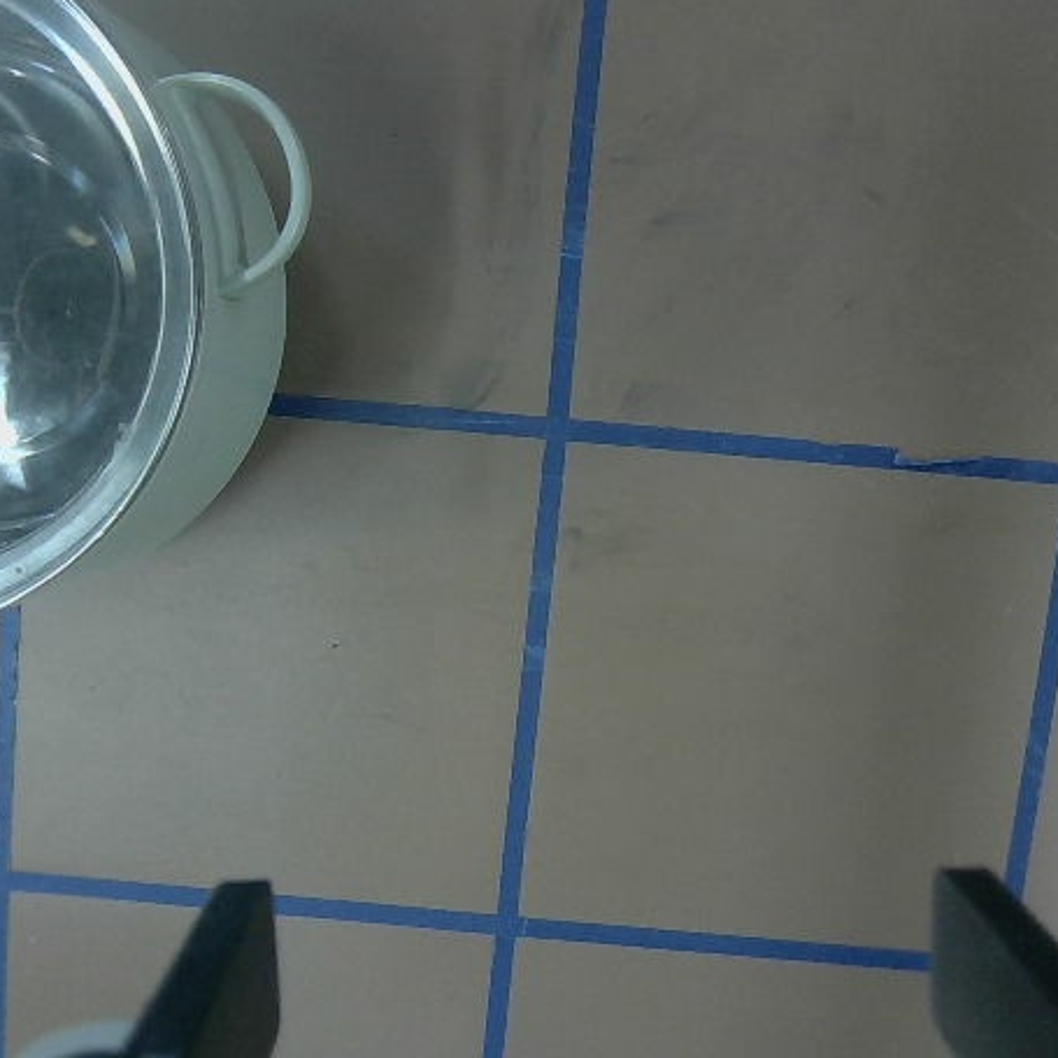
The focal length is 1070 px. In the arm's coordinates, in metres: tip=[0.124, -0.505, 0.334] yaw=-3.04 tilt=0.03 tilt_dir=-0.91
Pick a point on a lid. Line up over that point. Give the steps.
Lid: at (1, 387)
Where the gripper would land: (556, 579)
Gap right in the picture ≈ -0.210 m
Gap up in the picture ≈ 0.088 m
Picture right, in the arm's axes = (cos(yaw), sin(yaw)) = (cos(-3.04), sin(-3.04)) = (-0.995, -0.101)
Picture up, in the arm's axes = (-sin(yaw), cos(yaw)) = (0.101, -0.995)
Move = gap right · picture right + gap up · picture up = -0.210 · (-0.995, -0.101) + 0.088 · (0.101, -0.995) = (0.218, -0.066) m
Goal = tip + move = (0.124, -0.505) + (0.218, -0.066) = (0.342, -0.571) m
Length of the move = √(0.218² + (-0.066)²) = 0.228 m
Already lined up (within 0.02 m)? 0.228 ≥ 0.02, so no
